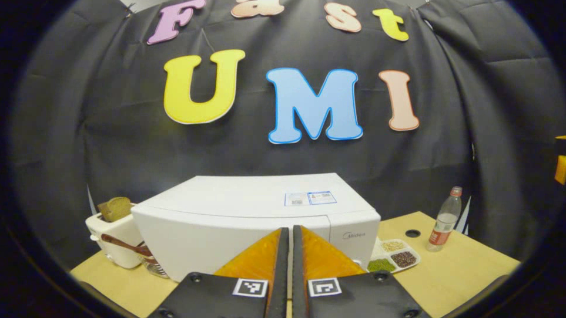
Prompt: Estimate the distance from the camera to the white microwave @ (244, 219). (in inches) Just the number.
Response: 10.5

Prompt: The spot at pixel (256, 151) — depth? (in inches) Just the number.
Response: 26.3

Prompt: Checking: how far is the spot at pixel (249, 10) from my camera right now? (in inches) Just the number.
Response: 24.5

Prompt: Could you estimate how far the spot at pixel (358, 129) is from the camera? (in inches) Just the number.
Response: 26.7

